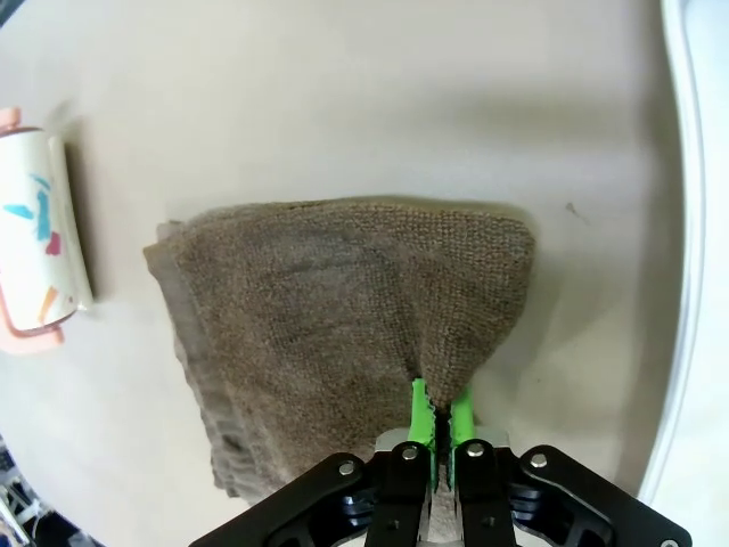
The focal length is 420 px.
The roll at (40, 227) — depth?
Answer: 171 mm
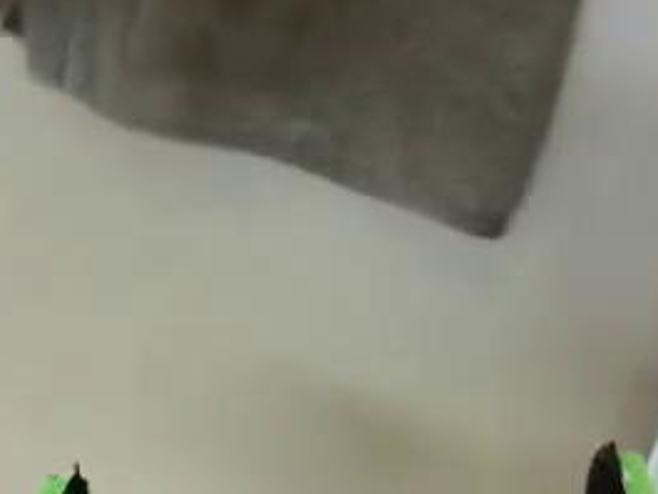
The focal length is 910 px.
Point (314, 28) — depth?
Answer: 214 mm
